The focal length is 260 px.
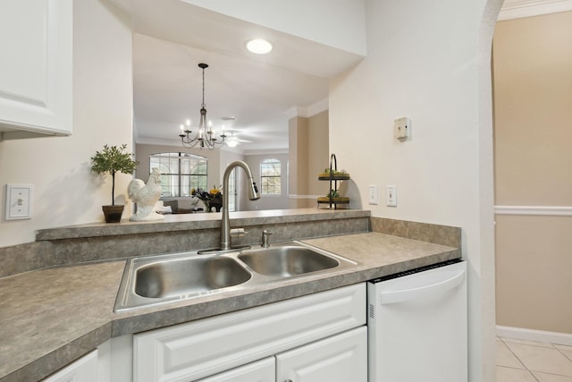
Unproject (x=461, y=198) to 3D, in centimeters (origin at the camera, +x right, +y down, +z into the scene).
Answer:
(85, 3, 126)

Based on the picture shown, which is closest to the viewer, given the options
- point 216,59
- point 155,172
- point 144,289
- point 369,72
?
point 144,289

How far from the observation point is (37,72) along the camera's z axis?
2.20 feet

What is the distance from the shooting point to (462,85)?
4.09ft

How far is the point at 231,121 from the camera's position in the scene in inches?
220

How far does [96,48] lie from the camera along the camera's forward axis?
1188mm

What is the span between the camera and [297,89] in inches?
145

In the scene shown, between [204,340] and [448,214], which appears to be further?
[448,214]

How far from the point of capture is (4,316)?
62 cm

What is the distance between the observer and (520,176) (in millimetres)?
2061

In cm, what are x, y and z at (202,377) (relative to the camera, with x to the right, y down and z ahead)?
(-23, 51, 71)

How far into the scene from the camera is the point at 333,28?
164 centimetres

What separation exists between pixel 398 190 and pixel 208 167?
7421mm

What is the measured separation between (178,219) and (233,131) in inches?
214

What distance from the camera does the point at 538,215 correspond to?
2012 mm

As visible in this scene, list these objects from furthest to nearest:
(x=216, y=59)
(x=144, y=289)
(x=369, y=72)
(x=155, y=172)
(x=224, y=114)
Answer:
(x=224, y=114)
(x=216, y=59)
(x=369, y=72)
(x=155, y=172)
(x=144, y=289)

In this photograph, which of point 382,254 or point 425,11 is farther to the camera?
point 425,11

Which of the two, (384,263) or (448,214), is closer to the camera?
(384,263)

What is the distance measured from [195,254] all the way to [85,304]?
1.79 ft

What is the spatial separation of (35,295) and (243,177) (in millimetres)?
8666

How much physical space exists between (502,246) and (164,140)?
7.68 m

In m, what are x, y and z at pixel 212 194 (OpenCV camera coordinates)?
(-0.80, 0.04, 2.82)

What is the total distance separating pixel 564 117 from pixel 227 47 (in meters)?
2.52
